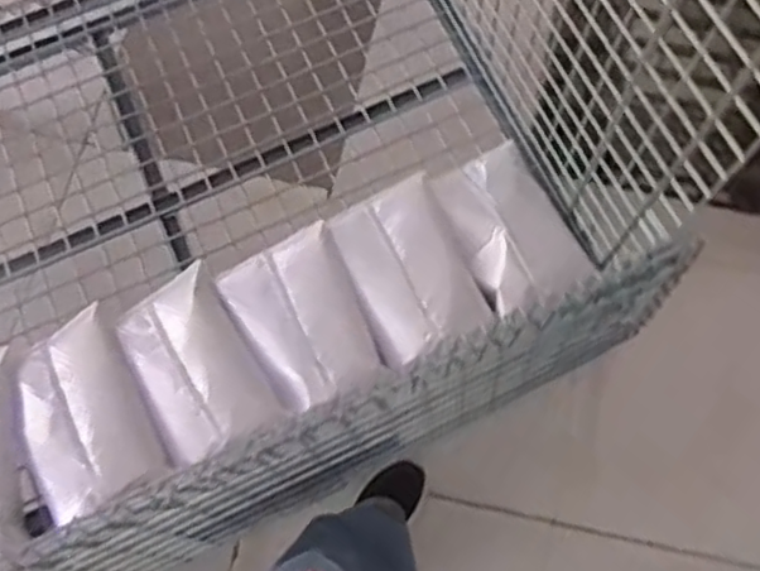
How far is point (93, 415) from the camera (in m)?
1.16
